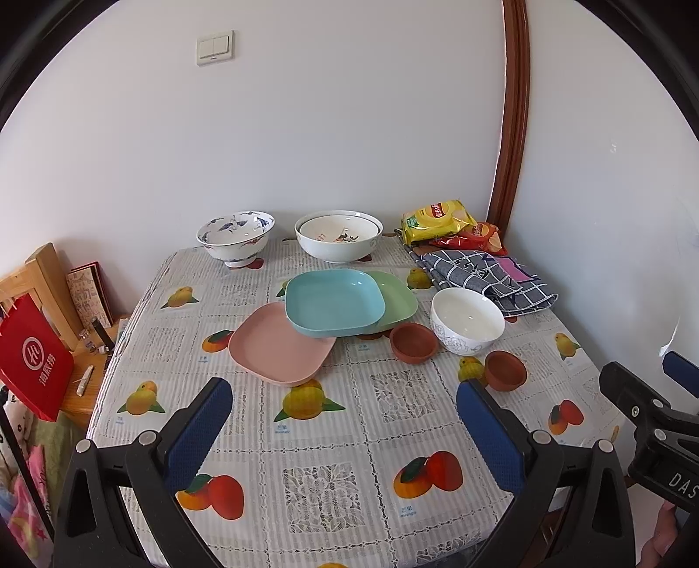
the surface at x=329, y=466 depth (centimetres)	25.7
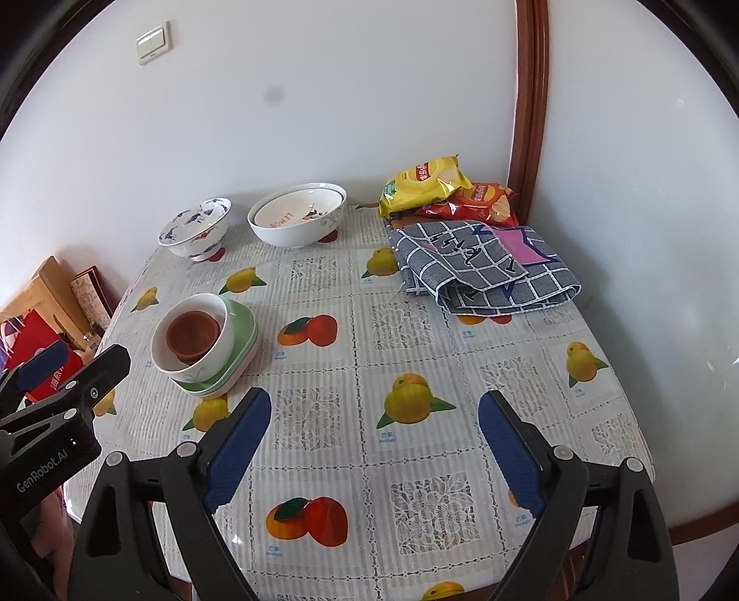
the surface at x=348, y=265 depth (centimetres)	46.6
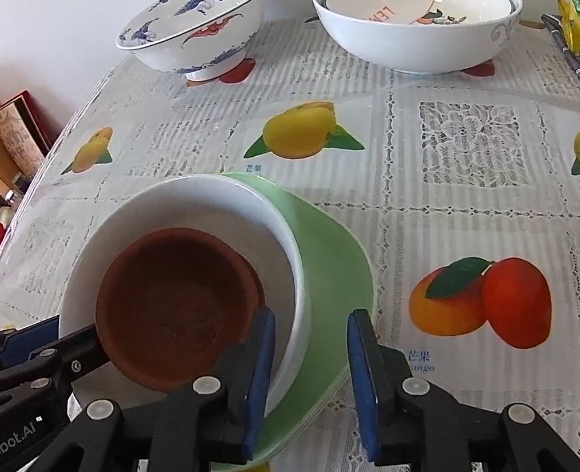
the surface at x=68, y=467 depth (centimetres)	5.2
